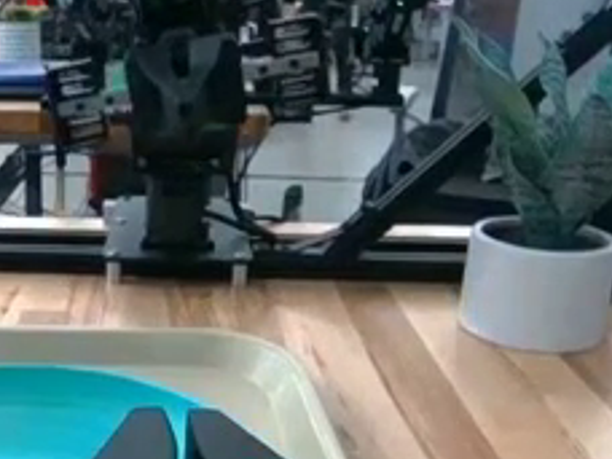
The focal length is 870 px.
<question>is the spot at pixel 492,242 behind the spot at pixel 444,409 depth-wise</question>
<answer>yes</answer>
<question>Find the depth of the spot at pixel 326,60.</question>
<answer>The distance from the camera to the spot at pixel 326,60 is 58.4 cm.</answer>
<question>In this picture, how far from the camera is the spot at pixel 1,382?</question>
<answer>The distance between the camera and the spot at pixel 1,382 comes out to 44.9 cm.</answer>
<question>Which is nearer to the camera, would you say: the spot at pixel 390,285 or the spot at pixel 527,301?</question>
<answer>Between the spot at pixel 390,285 and the spot at pixel 527,301, the lens is nearest to the spot at pixel 527,301.</answer>
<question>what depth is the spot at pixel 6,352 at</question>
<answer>The spot at pixel 6,352 has a depth from the camera of 55.3 cm.</answer>
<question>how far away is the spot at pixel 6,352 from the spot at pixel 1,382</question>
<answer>The distance separating the spot at pixel 1,382 and the spot at pixel 6,352 is roughly 10.9 cm.</answer>
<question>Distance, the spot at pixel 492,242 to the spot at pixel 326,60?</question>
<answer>The real-world distance between the spot at pixel 492,242 and the spot at pixel 326,60 is approximately 18.5 cm.</answer>
